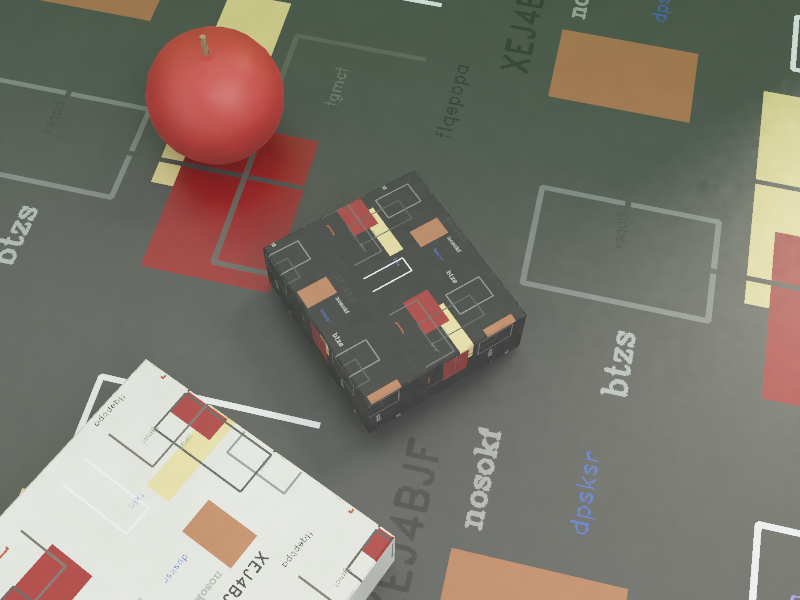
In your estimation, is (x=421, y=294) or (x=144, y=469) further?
(x=421, y=294)

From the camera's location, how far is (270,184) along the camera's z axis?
0.488 meters

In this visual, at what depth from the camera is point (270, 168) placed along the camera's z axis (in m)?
0.492

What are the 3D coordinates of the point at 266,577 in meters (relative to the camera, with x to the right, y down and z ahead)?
(-0.046, 0.096, 0.370)

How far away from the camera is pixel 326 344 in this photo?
1.372ft

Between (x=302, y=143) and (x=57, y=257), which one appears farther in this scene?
(x=302, y=143)

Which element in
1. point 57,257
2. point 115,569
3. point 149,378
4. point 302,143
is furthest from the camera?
point 302,143

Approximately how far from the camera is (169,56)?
1.495 ft

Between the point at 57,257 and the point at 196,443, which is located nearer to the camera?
the point at 196,443

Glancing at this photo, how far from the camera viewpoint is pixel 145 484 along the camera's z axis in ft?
1.265

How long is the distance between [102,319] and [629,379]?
0.731 ft

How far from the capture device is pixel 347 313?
424mm

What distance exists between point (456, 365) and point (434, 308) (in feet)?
0.080

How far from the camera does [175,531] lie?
377mm

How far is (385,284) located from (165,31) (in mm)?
196

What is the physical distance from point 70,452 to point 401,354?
12.8 cm

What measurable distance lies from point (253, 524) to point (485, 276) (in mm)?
135

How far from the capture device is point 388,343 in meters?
0.417

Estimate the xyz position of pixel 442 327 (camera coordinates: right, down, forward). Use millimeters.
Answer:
(17, 11, 421)

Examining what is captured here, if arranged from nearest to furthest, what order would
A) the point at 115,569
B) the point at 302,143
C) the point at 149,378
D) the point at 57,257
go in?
the point at 115,569
the point at 149,378
the point at 57,257
the point at 302,143

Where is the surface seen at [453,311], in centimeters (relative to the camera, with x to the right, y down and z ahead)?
(2.1, 0.5, 42.4)

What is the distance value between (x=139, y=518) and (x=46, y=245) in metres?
0.151

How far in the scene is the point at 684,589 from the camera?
0.402 meters
